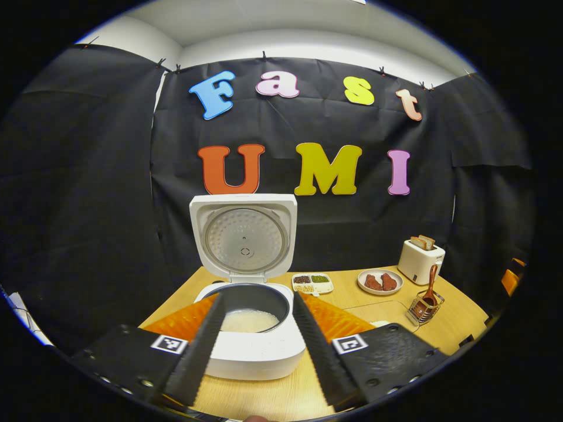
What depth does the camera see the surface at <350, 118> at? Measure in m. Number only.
0.763

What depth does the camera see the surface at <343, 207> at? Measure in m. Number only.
0.865

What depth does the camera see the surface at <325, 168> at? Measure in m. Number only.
0.814

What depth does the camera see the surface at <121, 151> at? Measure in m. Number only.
0.514

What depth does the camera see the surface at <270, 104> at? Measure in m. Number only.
0.733

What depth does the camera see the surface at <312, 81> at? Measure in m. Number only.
0.713

